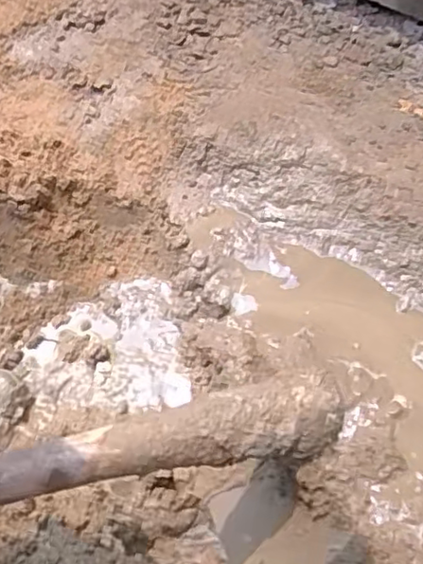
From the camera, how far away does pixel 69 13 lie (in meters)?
1.23

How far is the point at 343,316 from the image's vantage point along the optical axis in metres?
0.90

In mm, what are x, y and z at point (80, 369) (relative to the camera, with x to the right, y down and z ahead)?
(-189, 124, 913)

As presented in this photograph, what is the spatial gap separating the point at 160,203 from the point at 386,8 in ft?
2.34

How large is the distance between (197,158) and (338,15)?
1.793ft

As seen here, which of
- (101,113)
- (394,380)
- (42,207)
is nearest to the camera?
(394,380)

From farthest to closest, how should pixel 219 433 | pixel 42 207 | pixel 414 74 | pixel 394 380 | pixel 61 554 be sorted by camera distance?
pixel 414 74 → pixel 42 207 → pixel 394 380 → pixel 61 554 → pixel 219 433

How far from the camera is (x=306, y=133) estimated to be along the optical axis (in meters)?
0.98

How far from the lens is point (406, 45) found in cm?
123.1

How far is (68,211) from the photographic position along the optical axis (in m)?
0.99

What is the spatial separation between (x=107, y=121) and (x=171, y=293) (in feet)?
1.08

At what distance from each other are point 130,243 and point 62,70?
0.40 m

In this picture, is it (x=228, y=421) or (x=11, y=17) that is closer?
(x=228, y=421)

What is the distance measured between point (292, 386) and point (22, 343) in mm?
573

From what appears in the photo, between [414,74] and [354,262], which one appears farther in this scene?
[414,74]

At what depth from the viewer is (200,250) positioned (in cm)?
94.0

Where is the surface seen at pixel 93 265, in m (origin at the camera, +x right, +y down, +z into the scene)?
(-0.187, -0.027, 0.976)

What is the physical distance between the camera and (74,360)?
92.0cm

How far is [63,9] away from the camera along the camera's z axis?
4.086 feet

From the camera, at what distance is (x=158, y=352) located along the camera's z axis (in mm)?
921

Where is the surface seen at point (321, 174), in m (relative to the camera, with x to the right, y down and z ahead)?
(0.173, -0.169, 0.955)

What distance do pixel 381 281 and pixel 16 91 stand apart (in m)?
0.74

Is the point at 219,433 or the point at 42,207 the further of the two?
the point at 42,207
